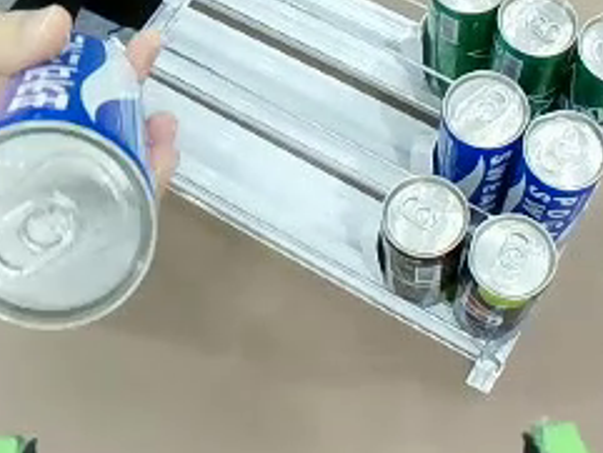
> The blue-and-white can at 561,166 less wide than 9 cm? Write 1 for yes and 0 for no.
1
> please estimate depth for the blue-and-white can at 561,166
Maybe 0.504 m.
